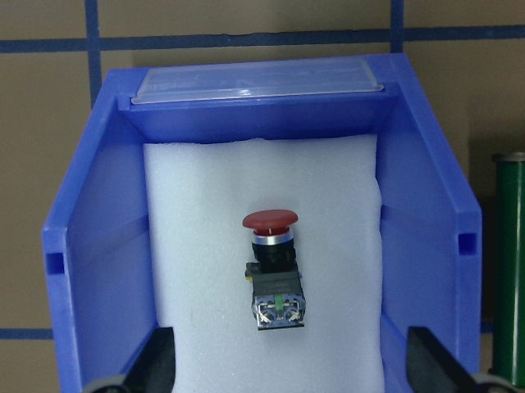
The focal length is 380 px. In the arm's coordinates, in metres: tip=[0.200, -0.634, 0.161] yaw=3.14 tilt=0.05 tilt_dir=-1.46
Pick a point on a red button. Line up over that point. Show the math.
Red button: pixel (267, 223)
Spot straight below the gripper: (285, 274)
Offset right in the picture ≈ -0.011 m
Offset up in the picture ≈ 0.036 m
Picture right, in the arm's axes = (cos(yaw), sin(yaw)) = (cos(3.14), sin(3.14)) = (-1.000, 0.002)
Picture up, in the arm's axes = (-sin(yaw), cos(yaw)) = (-0.002, -1.000)
Move = offset right * picture right + offset up * picture up = -0.011 * (-1.000, 0.002) + 0.036 * (-0.002, -1.000) = (0.011, -0.036) m
New position = tip + move = (0.200, -0.634) + (0.011, -0.036) = (0.211, -0.670) m
Length of the move = sqrt(0.011^2 + (-0.036)^2) = 0.038 m
Lined up before the move (within 0.02 m)? 0.038 >= 0.02, so no
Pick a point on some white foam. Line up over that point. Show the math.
White foam: pixel (205, 187)
Spot straight below the gripper: (285, 274)
Offset right in the picture ≈ -0.056 m
Offset up in the picture ≈ 0.058 m
Picture right, in the arm's axes = (cos(yaw), sin(yaw)) = (cos(3.14), sin(3.14)) = (-1.000, 0.002)
Picture up, in the arm's axes = (-sin(yaw), cos(yaw)) = (-0.002, -1.000)
Move = offset right * picture right + offset up * picture up = -0.056 * (-1.000, 0.002) + 0.058 * (-0.002, -1.000) = (0.056, -0.058) m
New position = tip + move = (0.200, -0.634) + (0.056, -0.058) = (0.256, -0.692) m
Length of the move = sqrt(0.056^2 + (-0.058)^2) = 0.081 m
Lined up before the move (within 0.02 m)? 0.081 >= 0.02, so no
